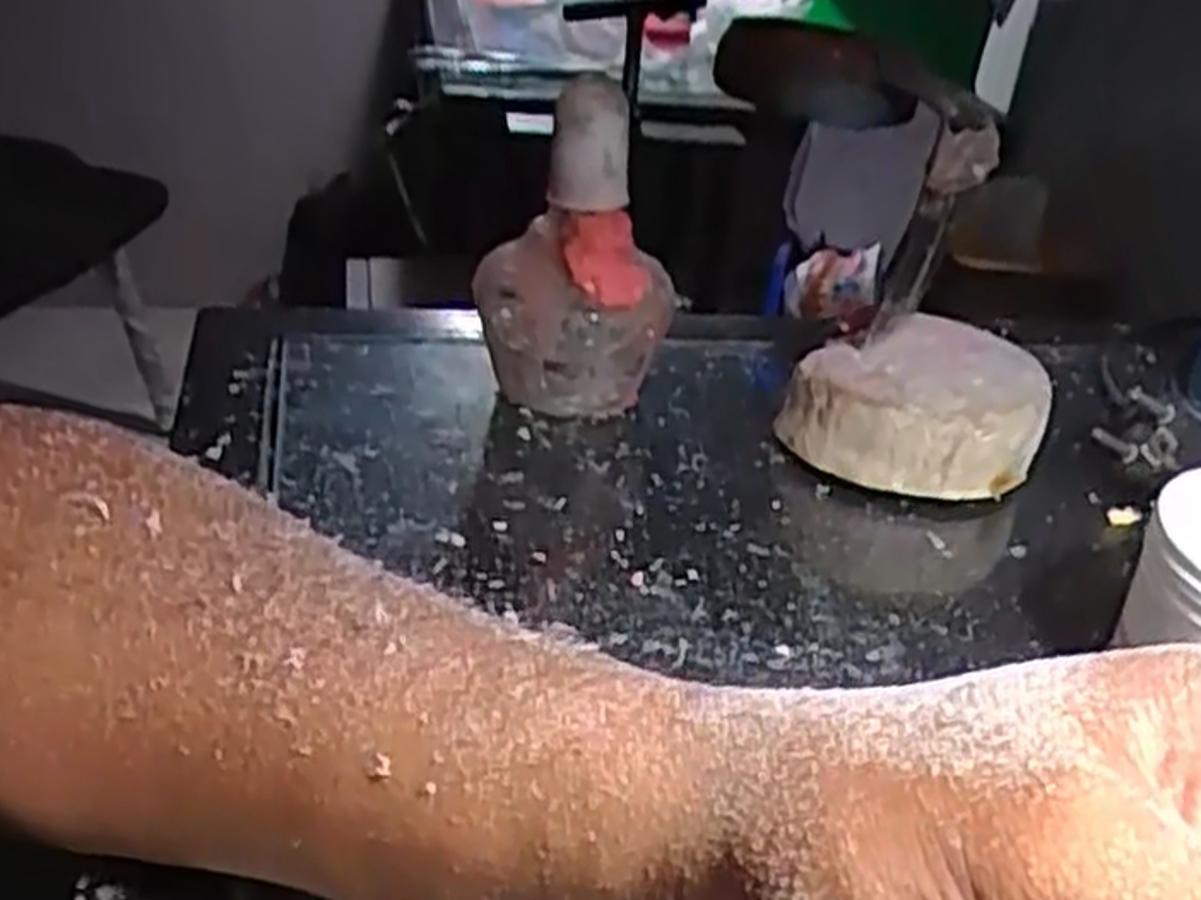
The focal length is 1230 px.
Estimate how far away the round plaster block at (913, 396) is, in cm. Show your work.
Endpoints: (781, 408), (1051, 406)
Real size ≈ 9.9 cm
Size in the image = √((1051 - 781)² + (408 - 406)²) = 270 px
Distance from the camera = focal length × real size / size in the image = 1230 × 9.9 / 270 = 45.1 cm
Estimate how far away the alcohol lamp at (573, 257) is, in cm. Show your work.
Endpoints: (560, 92), (636, 401)
Real size ≈ 11.5 cm
Size in the image = √((636 - 560)² + (401 - 92)²) = 318 px
Distance from the camera = focal length × real size / size in the image = 1230 × 11.5 / 318 = 44.5 cm
